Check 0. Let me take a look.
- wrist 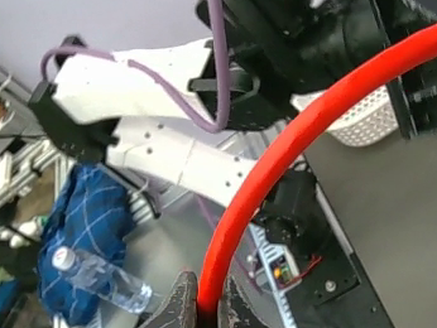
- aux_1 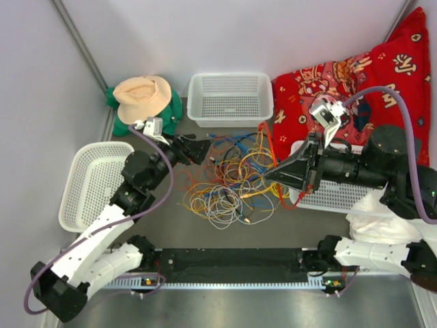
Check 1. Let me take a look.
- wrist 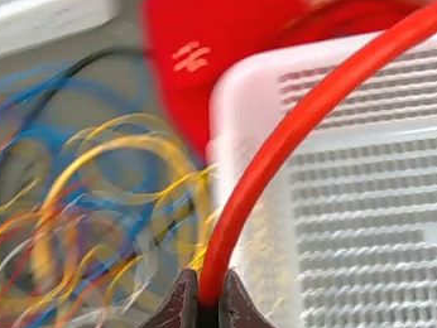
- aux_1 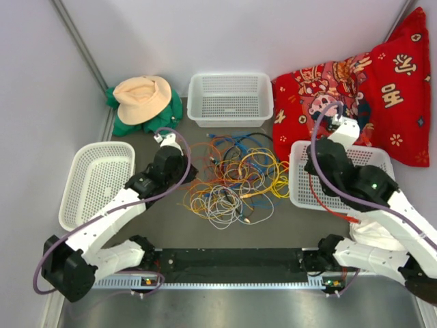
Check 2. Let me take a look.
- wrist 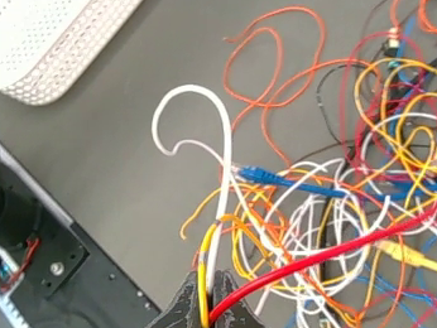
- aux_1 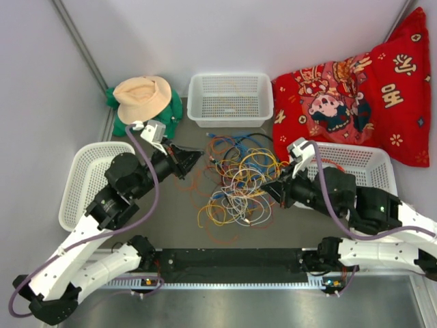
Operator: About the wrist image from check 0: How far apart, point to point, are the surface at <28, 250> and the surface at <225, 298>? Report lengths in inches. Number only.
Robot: 102.3
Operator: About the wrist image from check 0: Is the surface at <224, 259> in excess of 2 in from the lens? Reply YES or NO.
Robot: YES
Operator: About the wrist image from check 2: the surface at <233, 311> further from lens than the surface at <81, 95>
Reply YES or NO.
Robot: NO
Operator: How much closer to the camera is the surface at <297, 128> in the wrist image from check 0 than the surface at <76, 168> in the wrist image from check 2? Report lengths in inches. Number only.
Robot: 19.6
